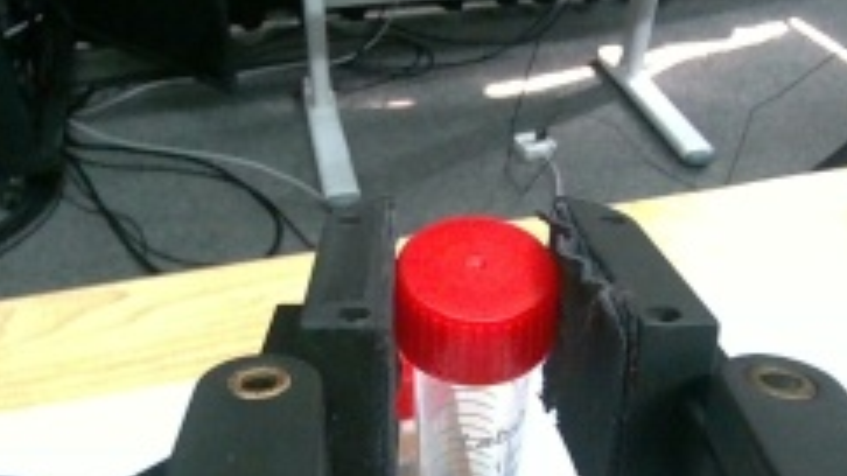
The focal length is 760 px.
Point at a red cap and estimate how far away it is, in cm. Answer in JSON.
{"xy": [477, 271], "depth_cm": 8.7}
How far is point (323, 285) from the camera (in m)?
0.08
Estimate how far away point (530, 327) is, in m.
0.09
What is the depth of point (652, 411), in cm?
7.4
